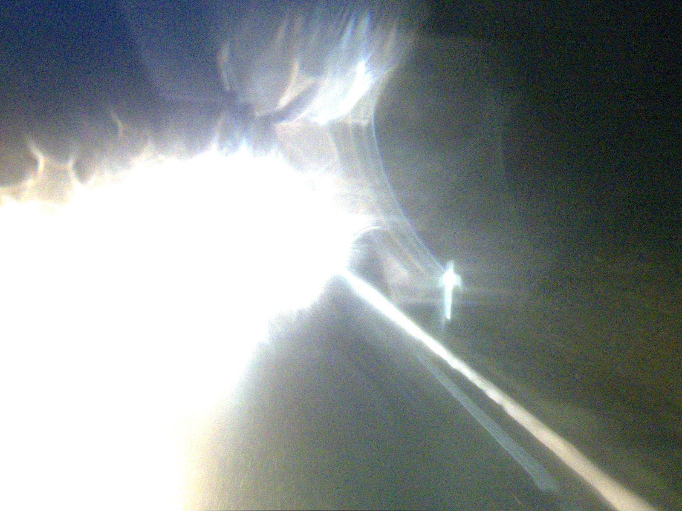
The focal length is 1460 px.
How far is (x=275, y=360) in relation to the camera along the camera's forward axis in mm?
16509

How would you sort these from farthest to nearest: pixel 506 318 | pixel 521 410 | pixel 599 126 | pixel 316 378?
pixel 599 126 > pixel 506 318 > pixel 316 378 > pixel 521 410

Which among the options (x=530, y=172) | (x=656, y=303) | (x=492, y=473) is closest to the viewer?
(x=492, y=473)

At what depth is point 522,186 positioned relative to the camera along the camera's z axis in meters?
41.3

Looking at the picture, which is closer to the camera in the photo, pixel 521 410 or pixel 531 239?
pixel 521 410

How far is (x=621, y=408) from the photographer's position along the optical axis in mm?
11995

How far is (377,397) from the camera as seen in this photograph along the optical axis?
43.3 ft

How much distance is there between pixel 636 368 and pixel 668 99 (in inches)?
346

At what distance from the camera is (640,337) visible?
1671 centimetres

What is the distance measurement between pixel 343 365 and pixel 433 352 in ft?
7.00

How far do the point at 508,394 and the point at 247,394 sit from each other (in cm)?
236

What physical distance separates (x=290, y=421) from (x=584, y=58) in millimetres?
22408

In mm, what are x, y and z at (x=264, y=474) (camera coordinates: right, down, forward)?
(-476, 1346, 9017)

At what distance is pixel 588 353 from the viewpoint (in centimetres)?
1715

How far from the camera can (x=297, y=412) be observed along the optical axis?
1177 cm

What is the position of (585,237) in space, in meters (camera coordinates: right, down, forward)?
(5.08, -0.36, 30.40)

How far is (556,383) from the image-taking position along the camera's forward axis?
46.0ft

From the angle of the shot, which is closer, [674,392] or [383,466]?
[383,466]

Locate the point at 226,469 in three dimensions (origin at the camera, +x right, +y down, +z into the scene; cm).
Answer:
(-72, 136, 928)

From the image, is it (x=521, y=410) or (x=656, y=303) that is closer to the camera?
(x=521, y=410)

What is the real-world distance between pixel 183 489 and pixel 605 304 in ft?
44.2

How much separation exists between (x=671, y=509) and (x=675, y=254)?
1606cm

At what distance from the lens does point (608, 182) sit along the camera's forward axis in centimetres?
2713
